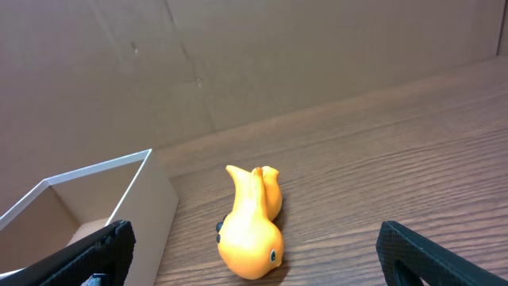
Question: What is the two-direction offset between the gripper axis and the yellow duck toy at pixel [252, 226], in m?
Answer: left by 0.001, then down by 0.113

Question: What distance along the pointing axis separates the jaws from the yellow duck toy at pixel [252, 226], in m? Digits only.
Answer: 0.127

